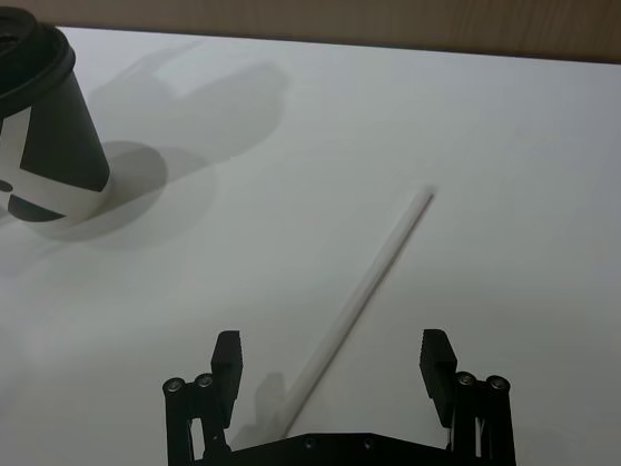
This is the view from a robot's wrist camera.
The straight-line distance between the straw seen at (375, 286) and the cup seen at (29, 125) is 19 centimetres.
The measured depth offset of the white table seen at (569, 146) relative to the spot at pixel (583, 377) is 10 centimetres.
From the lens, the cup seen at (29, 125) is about 21 centimetres away.
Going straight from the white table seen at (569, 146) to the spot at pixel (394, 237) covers 15 centimetres.
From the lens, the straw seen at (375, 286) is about 23 centimetres away.
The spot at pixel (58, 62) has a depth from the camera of 21 centimetres.
